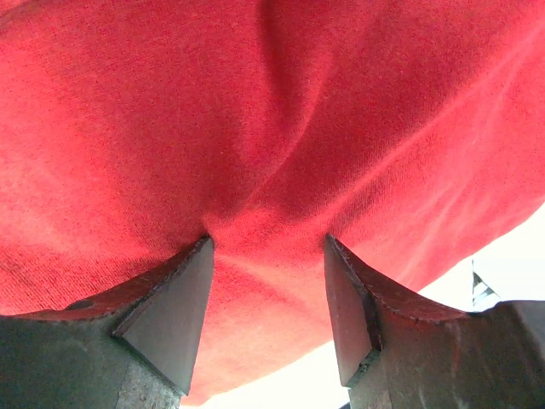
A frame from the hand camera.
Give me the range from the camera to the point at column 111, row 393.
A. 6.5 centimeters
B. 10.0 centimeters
A
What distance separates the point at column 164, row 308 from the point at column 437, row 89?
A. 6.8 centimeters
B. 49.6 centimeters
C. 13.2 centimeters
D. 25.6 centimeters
C
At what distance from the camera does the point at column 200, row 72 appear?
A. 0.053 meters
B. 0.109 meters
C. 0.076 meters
B
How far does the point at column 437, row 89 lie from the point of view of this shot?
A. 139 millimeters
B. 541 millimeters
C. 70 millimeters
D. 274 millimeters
A
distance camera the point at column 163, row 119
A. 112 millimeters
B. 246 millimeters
A
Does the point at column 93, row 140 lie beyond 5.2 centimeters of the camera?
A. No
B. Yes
B
